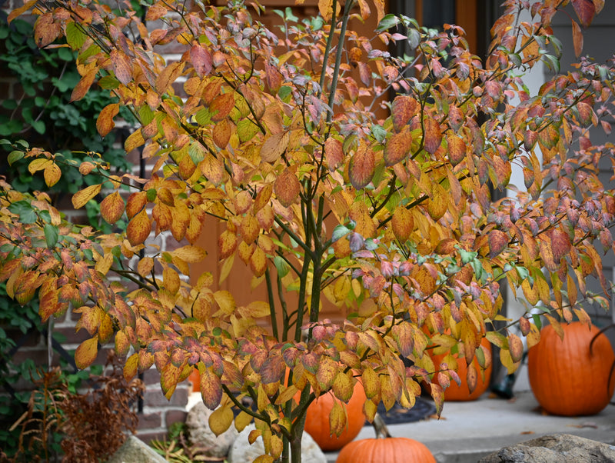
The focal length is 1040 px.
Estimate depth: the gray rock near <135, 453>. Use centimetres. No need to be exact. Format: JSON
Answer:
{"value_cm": 263}
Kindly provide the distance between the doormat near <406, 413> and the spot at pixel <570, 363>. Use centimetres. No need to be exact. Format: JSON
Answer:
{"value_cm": 61}
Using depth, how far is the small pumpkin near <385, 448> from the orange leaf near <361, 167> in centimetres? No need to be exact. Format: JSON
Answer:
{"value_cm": 123}
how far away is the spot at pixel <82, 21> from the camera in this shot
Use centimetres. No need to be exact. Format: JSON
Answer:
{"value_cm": 202}
